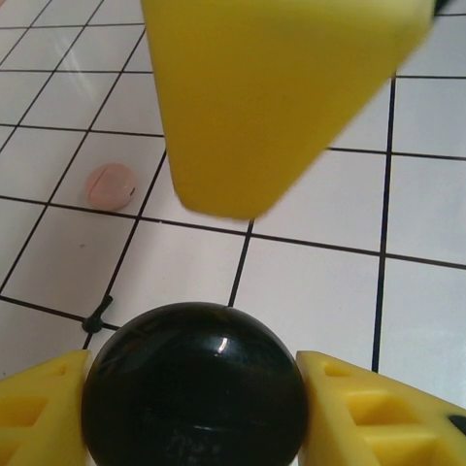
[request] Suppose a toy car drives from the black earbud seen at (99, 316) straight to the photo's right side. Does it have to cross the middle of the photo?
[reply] yes
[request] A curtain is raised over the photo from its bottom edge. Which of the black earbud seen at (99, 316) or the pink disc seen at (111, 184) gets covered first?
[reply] the black earbud
